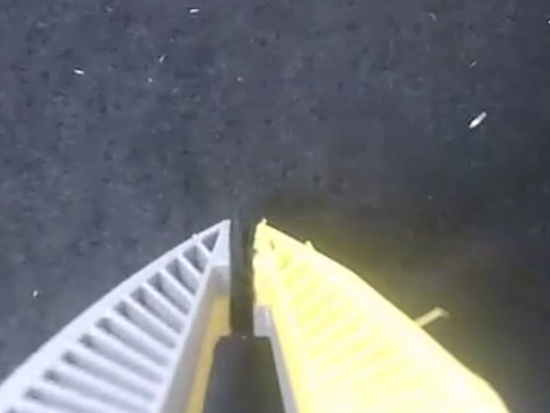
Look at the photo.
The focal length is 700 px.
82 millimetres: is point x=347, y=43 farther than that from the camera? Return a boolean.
true

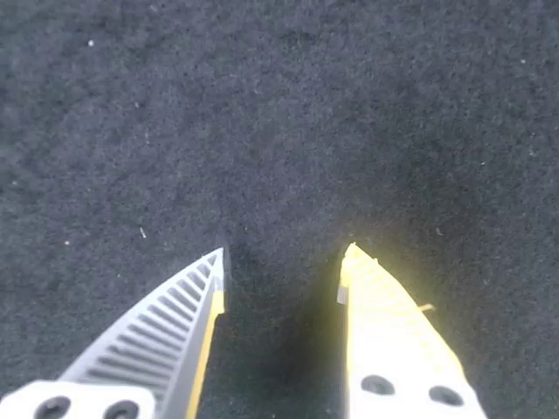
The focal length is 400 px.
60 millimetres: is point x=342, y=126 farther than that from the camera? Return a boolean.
true

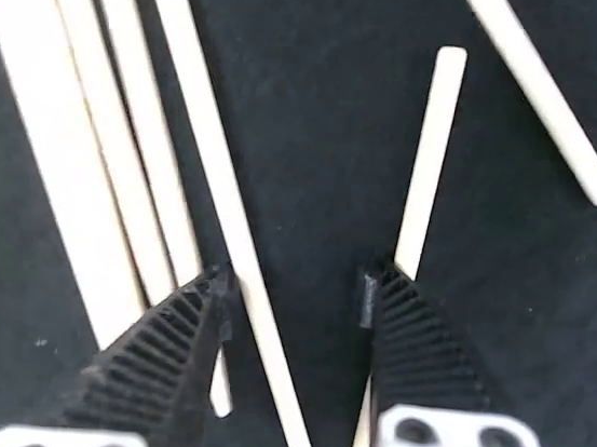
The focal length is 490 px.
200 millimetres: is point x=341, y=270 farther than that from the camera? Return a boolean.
false

